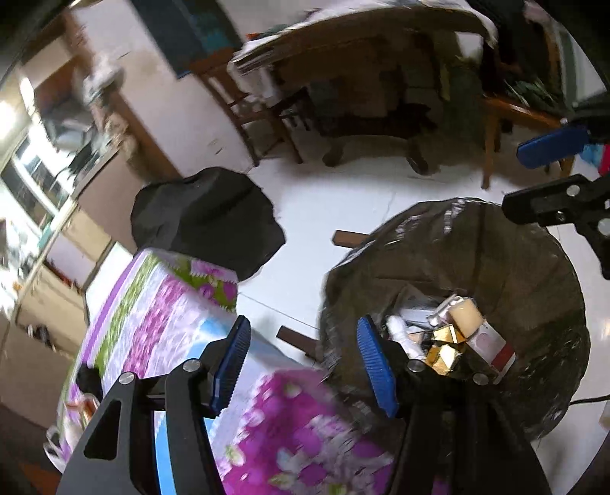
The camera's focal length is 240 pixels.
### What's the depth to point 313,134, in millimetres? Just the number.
1550

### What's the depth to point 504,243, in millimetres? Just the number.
179

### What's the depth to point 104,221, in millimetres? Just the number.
1067

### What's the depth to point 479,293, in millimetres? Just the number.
246

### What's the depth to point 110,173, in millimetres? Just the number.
1007

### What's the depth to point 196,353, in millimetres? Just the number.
181

